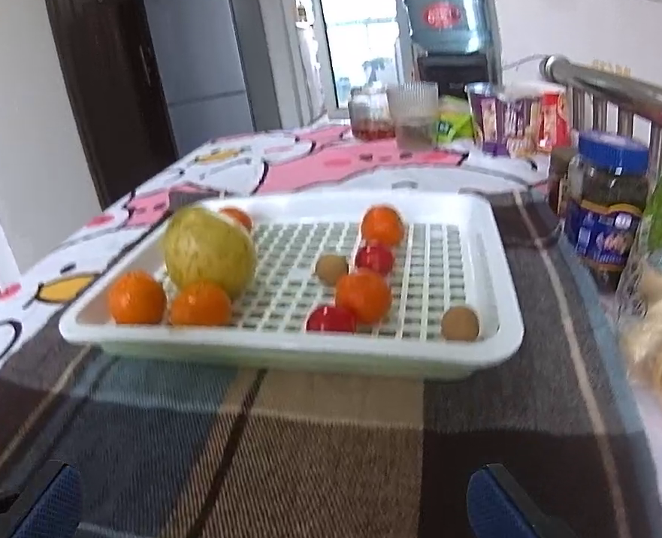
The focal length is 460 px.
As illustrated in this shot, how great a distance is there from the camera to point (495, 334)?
0.245 metres

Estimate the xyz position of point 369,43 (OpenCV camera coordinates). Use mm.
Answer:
(317, -1642, 3080)

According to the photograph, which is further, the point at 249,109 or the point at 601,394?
the point at 249,109

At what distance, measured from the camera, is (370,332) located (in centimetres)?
29.8

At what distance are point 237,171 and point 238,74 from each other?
1875 millimetres

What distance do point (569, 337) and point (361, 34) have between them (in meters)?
3.269

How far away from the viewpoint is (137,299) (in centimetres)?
31.3

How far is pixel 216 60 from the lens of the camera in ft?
7.605

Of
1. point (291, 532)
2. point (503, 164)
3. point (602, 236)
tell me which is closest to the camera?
point (291, 532)

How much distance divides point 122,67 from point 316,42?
1463 millimetres

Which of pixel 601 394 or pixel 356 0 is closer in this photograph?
pixel 601 394

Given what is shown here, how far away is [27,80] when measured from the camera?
1.523 m

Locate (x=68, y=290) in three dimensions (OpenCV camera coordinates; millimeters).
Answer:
(-283, 17, 443)

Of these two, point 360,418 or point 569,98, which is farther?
point 569,98

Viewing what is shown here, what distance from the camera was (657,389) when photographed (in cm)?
21.6

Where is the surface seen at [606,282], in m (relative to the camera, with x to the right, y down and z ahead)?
(0.227, 0.003, 0.332)

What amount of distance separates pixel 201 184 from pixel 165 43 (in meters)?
2.085

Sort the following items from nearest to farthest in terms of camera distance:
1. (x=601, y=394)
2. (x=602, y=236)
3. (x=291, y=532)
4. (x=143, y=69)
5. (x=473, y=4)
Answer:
(x=291, y=532)
(x=601, y=394)
(x=602, y=236)
(x=473, y=4)
(x=143, y=69)

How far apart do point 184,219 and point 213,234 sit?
0.083 feet

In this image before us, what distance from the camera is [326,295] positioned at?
0.348 m

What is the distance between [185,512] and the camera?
0.194m

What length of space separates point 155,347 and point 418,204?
29.0cm

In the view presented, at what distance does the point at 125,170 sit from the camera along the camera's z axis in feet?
7.383
